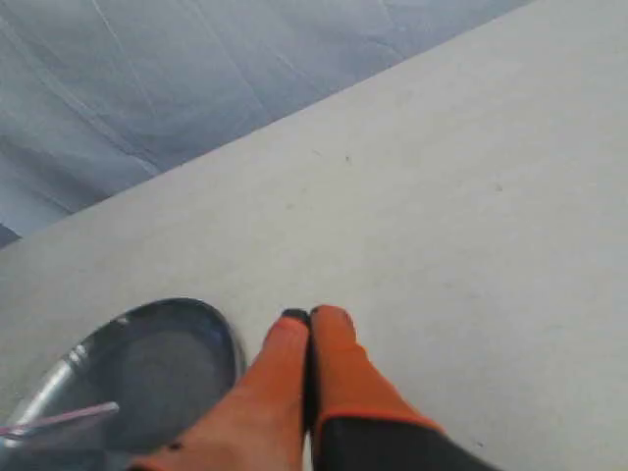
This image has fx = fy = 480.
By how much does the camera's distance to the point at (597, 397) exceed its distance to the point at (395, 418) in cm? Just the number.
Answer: 16.9
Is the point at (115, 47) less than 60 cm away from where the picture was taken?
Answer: Nope
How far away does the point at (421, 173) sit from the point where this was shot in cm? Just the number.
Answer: 44.4
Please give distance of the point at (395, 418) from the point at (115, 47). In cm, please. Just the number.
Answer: 82.1
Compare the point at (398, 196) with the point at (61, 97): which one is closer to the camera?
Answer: point at (398, 196)
